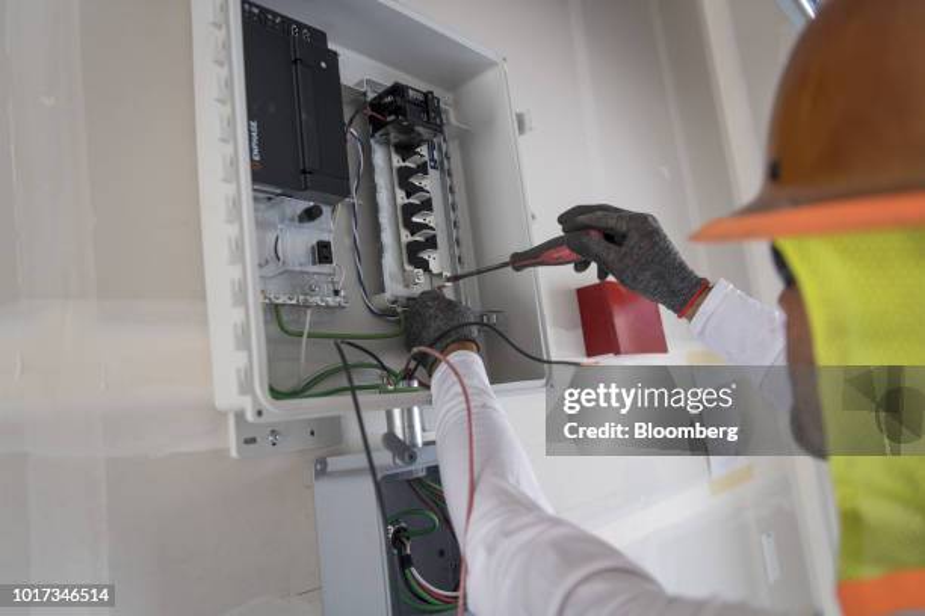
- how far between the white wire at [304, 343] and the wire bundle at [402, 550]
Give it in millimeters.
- around 307 mm
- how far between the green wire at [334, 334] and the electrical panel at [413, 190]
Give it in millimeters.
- around 269 mm
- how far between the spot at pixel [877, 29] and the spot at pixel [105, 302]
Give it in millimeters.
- around 841 mm
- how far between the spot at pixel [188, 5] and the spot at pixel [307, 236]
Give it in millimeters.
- around 357 mm
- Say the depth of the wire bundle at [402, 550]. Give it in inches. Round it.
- around 37 in
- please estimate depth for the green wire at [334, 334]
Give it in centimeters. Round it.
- around 99 cm
